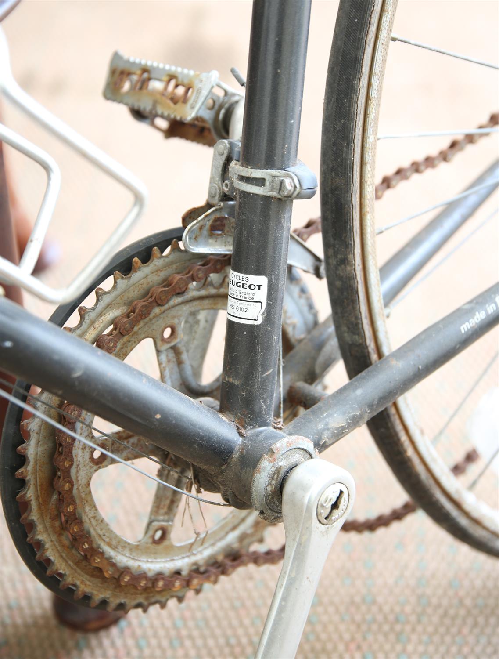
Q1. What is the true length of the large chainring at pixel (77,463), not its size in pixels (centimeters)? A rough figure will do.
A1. At full length, the large chainring at pixel (77,463) measures close to 21 cm.

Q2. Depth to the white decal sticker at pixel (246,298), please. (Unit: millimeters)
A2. The white decal sticker at pixel (246,298) lies at roughly 572 mm from the camera.

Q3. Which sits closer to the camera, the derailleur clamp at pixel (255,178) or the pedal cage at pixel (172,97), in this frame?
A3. Of the derailleur clamp at pixel (255,178) and the pedal cage at pixel (172,97), nearest the camera position is the derailleur clamp.

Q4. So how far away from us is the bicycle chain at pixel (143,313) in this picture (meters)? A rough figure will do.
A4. The distance between the lens and the bicycle chain at pixel (143,313) is 0.60 m.

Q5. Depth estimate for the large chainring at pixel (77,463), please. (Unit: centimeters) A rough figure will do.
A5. The large chainring at pixel (77,463) lies at roughly 60 cm from the camera.

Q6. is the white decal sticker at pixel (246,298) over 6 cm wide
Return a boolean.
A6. False

